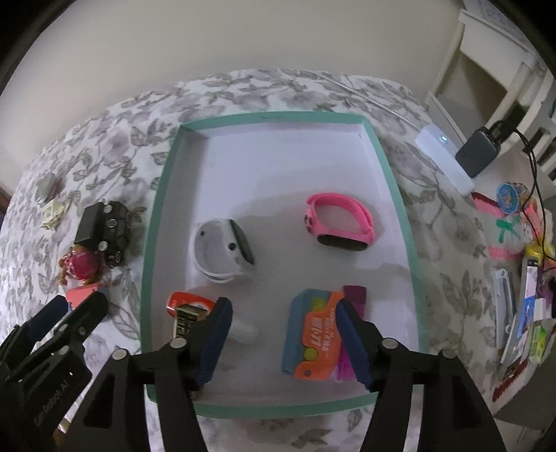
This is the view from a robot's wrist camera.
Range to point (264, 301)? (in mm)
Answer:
Looks like 170 millimeters.
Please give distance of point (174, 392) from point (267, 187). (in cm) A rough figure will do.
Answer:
~19 centimeters
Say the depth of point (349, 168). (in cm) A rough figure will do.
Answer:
It's roughly 22 centimeters from the lens.
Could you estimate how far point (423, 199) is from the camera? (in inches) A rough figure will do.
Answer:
8 inches, roughly.
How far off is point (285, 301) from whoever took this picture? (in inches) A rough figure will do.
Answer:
Looks like 7 inches.
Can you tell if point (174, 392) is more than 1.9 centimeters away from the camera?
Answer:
yes
